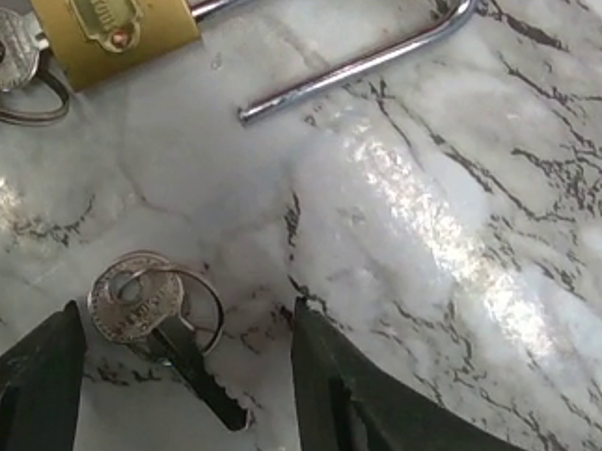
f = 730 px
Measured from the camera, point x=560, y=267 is 15.7 centimeters away.
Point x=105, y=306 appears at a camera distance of 14.8 centimeters.
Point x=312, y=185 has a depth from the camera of 14.9 centimeters.
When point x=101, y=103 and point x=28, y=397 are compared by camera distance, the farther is point x=101, y=103.
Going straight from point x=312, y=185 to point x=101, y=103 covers 4.5 centimeters.
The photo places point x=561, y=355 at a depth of 16.1 centimeters.
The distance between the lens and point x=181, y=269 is 14.8 centimeters.
